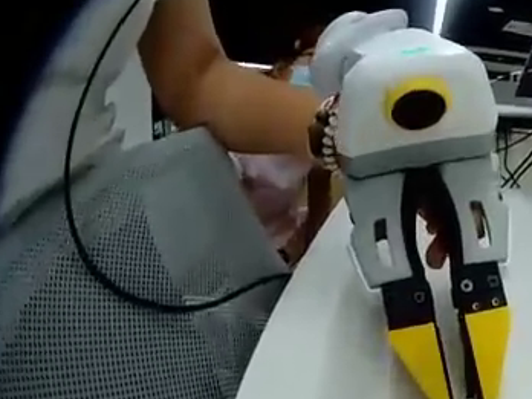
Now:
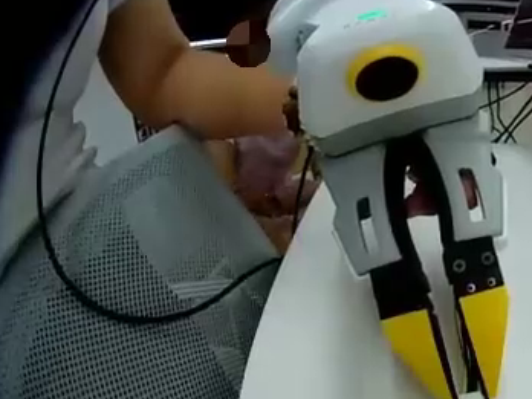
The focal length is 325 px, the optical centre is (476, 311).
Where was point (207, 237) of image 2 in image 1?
[220, 239]
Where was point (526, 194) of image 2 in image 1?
[531, 233]
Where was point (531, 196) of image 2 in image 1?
out of view
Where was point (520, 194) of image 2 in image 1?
[525, 233]
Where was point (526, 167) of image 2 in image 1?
out of view
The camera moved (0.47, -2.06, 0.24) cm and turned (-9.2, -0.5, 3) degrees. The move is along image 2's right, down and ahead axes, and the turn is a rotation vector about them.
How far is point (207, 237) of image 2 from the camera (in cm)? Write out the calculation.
Match in image 1: (220, 239)
Lens distortion: too large to triangulate
Depth by eye ≈ 19.0 cm
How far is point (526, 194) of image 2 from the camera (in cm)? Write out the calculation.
Match in image 1: (531, 233)
Lens distortion: too large to triangulate
Depth by eye ≈ 35.4 cm
